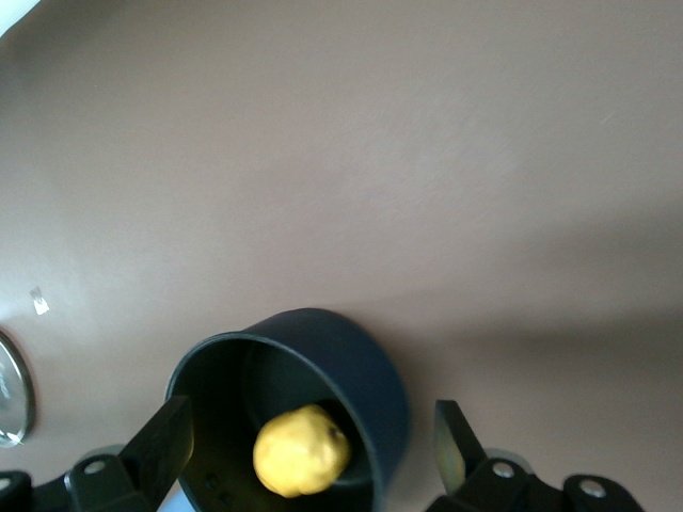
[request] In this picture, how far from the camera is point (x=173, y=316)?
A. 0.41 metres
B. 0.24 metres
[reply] A
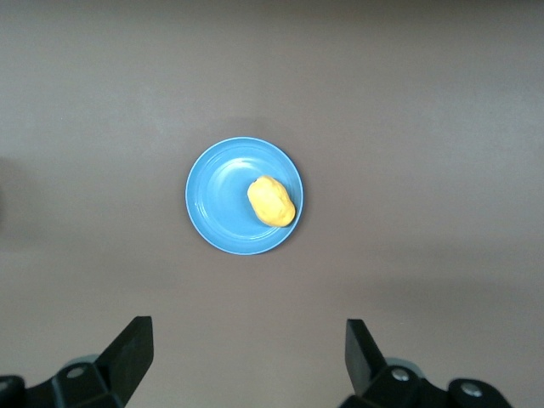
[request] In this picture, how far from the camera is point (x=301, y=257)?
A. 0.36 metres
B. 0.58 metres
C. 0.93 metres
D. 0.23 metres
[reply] B
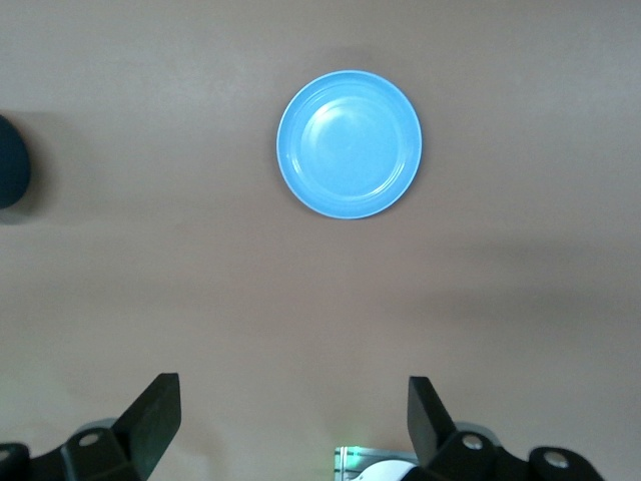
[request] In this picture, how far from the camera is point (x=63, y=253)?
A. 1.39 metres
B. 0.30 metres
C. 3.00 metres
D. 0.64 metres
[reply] D
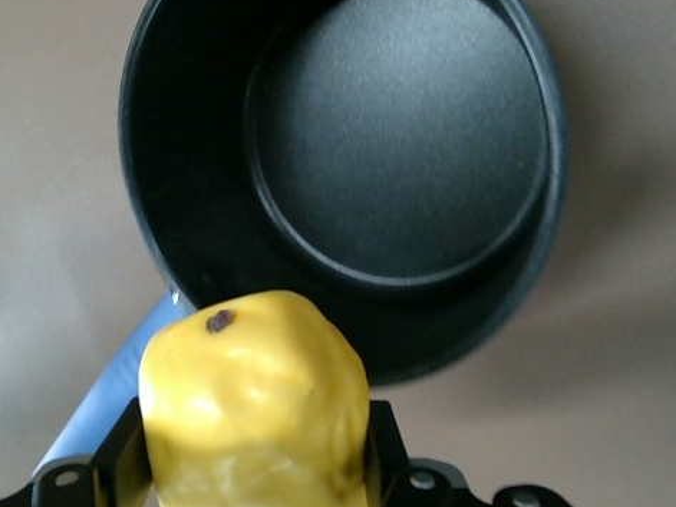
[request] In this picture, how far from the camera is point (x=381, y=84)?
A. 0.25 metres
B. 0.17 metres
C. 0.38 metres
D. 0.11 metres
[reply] A
